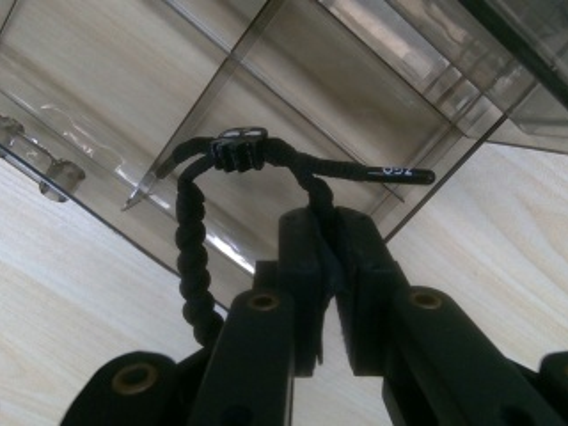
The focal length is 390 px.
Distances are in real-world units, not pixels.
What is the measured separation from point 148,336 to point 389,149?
0.128 metres

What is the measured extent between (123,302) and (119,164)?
6.0cm

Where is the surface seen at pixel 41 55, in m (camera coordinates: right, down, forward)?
(-0.086, -0.056, 0.137)

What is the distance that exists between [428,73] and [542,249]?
8.5 centimetres

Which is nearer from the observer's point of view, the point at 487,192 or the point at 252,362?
the point at 252,362

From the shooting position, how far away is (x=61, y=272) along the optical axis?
0.161m

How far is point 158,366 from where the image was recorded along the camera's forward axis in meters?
0.060

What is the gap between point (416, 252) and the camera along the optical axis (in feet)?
0.507

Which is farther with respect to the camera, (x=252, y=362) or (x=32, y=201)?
(x=32, y=201)

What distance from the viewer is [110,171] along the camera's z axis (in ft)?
0.486

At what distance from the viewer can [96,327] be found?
16.8 cm

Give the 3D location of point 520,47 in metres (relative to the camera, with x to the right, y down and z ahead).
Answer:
(0.044, -0.031, 0.070)

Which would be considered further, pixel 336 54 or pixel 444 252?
pixel 444 252

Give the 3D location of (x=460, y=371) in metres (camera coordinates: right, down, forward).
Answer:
(0.025, 0.023, 0.054)

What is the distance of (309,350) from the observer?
0.261 ft

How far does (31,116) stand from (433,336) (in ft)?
0.502

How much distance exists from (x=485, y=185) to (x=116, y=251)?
148 millimetres

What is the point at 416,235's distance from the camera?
0.153 meters

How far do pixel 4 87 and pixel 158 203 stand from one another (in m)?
0.068

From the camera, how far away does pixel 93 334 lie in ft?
0.554

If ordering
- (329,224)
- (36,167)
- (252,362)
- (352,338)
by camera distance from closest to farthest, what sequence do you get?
(252,362)
(352,338)
(329,224)
(36,167)

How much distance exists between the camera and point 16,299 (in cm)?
16.5

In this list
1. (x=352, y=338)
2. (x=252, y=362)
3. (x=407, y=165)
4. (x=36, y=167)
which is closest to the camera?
(x=252, y=362)
